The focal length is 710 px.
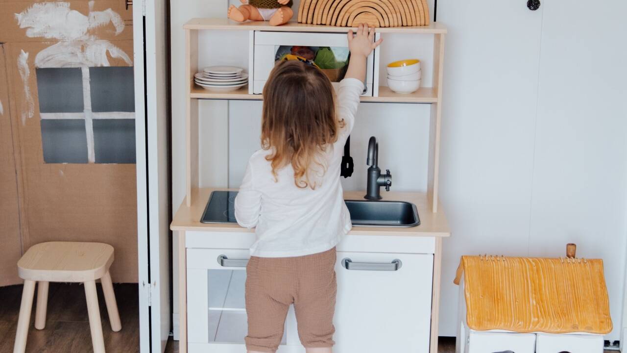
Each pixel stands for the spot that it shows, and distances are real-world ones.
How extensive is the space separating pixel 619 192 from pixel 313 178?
55.1 inches

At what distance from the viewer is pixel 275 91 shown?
2033 millimetres

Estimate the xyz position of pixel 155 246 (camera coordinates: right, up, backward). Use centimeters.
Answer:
(-59, -26, -266)

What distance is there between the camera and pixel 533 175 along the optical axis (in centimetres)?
281

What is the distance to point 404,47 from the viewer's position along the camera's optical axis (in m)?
2.71

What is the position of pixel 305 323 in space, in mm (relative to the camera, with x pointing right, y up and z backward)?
(-24, -470, -2270)

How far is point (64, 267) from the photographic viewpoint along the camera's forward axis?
107 inches

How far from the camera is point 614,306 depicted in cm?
292

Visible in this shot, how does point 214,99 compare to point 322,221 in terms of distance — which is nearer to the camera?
point 322,221

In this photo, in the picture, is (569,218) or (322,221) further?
(569,218)

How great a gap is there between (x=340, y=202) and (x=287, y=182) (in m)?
0.23

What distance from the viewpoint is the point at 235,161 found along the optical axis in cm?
282

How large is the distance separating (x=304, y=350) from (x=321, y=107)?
36.3 inches

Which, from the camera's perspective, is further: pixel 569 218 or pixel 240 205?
pixel 569 218

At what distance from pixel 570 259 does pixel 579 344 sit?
302mm

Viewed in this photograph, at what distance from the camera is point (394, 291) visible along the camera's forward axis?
2434mm

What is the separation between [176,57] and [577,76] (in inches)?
60.2

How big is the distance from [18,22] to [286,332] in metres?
1.64

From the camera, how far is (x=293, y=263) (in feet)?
7.16

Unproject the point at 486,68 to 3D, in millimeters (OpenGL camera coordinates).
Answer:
(661, 413, -2721)

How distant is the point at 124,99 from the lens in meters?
2.95
